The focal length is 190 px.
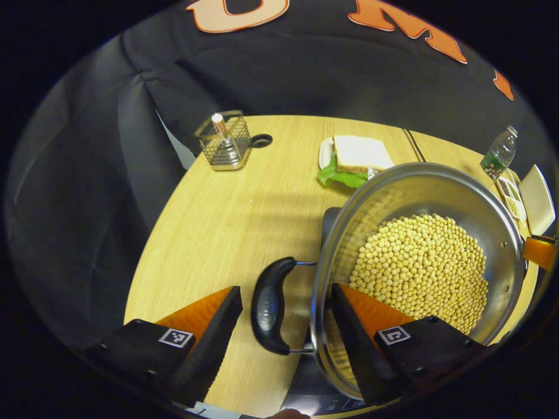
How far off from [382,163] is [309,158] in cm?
14.5

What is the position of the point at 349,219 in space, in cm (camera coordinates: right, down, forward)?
(5.4, 0.9, 13.5)

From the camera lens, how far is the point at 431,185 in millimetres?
153

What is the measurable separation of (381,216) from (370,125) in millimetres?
387

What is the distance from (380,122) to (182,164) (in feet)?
2.770

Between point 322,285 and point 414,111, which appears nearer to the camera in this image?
point 322,285

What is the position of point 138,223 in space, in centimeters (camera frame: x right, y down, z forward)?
(-53.6, 5.7, 56.2)

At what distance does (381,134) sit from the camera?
0.387m

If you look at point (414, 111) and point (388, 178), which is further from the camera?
point (414, 111)

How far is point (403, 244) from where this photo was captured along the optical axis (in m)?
0.161

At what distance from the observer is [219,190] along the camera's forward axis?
1.109 ft

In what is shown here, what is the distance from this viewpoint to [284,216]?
28.8 centimetres

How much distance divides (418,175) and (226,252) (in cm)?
27.4

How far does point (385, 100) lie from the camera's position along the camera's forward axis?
35.9 centimetres

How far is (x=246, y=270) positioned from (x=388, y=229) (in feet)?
0.631

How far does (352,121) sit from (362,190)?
411 mm

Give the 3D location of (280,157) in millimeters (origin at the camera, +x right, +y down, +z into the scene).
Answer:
(3, -120, 369)

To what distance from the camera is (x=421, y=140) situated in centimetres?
36.5

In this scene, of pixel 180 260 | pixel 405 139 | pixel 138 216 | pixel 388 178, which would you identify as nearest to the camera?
pixel 388 178

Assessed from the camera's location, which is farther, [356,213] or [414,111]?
[414,111]

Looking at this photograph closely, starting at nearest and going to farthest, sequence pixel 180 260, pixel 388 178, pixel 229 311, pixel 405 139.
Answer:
pixel 229 311 < pixel 388 178 < pixel 180 260 < pixel 405 139

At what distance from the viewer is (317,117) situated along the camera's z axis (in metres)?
0.459

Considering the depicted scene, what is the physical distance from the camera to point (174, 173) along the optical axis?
694 mm
